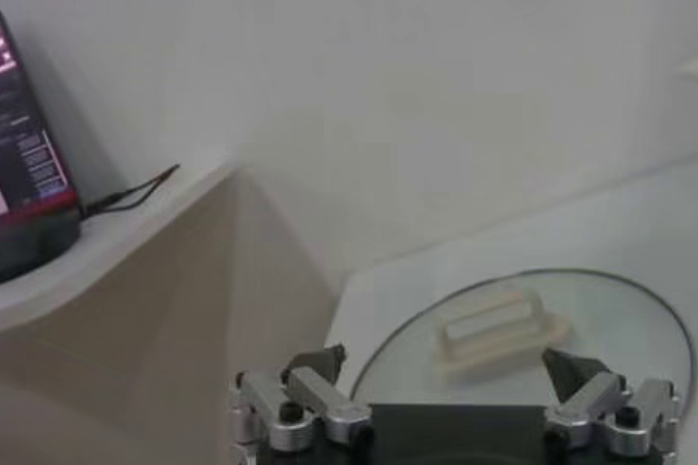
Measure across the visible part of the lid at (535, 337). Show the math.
Actual size ≈ 27.0 cm
Endpoints: (388, 337), (689, 337)
Size in pixels = 689 - 388 = 301 px
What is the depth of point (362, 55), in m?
0.59
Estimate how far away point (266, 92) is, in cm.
61.8
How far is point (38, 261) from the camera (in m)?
0.45
